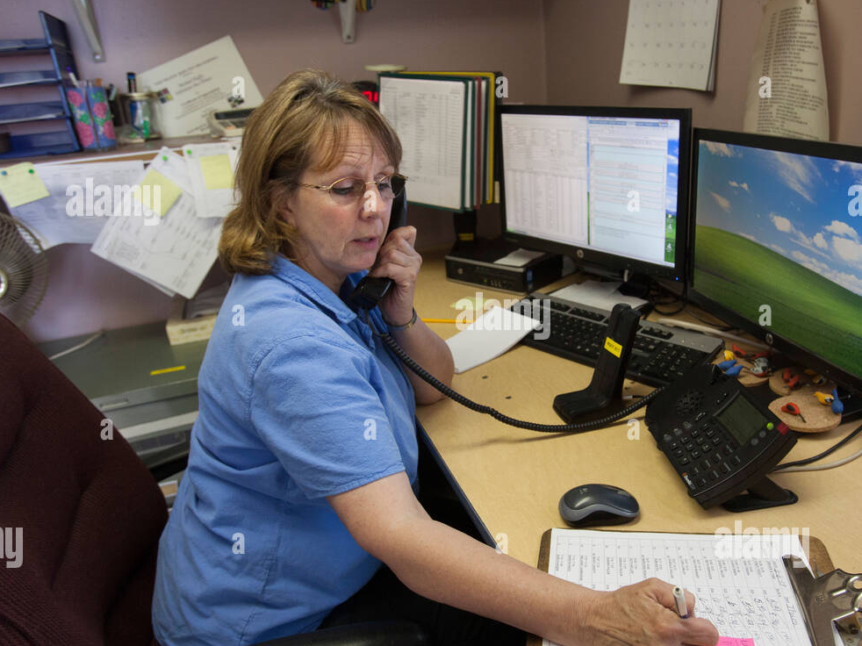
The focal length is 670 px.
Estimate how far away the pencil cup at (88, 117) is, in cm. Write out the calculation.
Edges: (84, 84), (99, 149)
Actual size ≈ 16.4 cm
Size in the image = √((99 - 84)² + (149 - 84)²) = 67 px
Depth = focal length · actual size / size in the image = 670 · 16.4 / 67 = 164.0 cm
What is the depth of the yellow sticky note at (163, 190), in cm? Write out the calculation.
Edges: (169, 179), (144, 214)
Actual size ≈ 10.7 cm
Size in the image = √((169 - 144)² + (214 - 179)²) = 43 px
Depth = focal length · actual size / size in the image = 670 · 10.7 / 43 = 166.7 cm
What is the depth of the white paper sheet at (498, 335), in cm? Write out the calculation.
Edges: (455, 373), (532, 317)
Actual size ≈ 21.0 cm
Size in the image = √((532 - 455)² + (373 - 317)²) = 95 px
Depth = focal length · actual size / size in the image = 670 · 21.0 / 95 = 148.1 cm
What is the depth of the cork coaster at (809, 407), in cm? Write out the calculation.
Edges: (774, 414), (839, 414)
Actual size ≈ 10.4 cm
Size in the image = 839 - 774 = 65 px
Depth = focal length · actual size / size in the image = 670 · 10.4 / 65 = 107.2 cm
